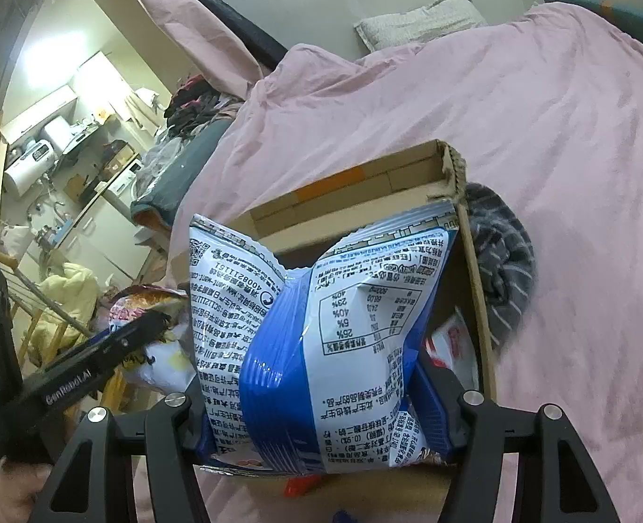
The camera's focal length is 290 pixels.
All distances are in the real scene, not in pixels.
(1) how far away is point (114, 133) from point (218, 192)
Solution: 286.3 centimeters
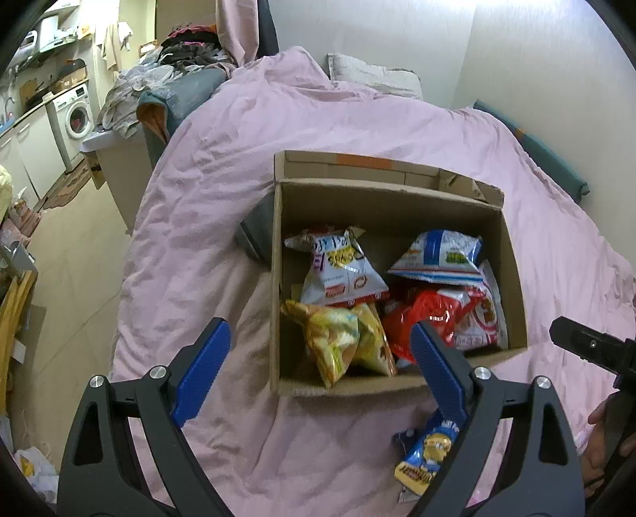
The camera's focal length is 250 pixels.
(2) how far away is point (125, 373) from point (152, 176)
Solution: 29.7 centimeters
